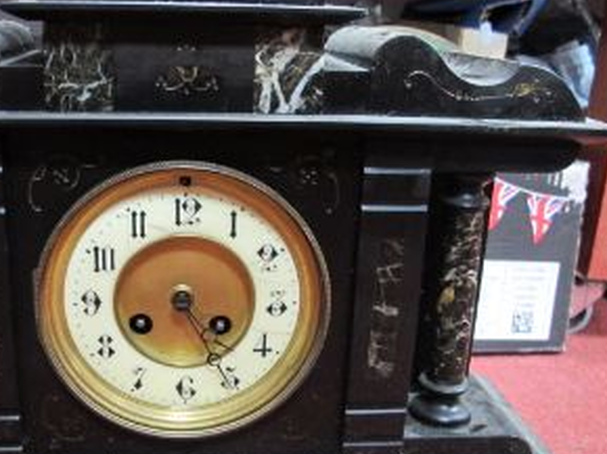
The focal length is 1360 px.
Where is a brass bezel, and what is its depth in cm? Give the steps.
Location: (216, 411)
Endpoints: (36, 308), (329, 308)
Size in the image = 329 - 36 = 293 px
Real size ~ 14.1 cm
Distance = focal length * real size / size in the image = 1360 * 14.1 / 293 = 65.4 cm
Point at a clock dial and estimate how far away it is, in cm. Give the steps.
Location: (183, 300)
Endpoints: (38, 298), (327, 302)
Size in the image = sqrt((327 - 38)**2 + (302 - 298)**2) = 289 px
Real size ~ 13.8 cm
Distance = focal length * real size / size in the image = 1360 * 13.8 / 289 = 64.9 cm
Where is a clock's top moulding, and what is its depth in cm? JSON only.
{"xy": [174, 59], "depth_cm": 60.7}
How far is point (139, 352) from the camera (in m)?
0.660
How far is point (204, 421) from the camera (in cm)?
66.6
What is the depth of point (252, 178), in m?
0.627
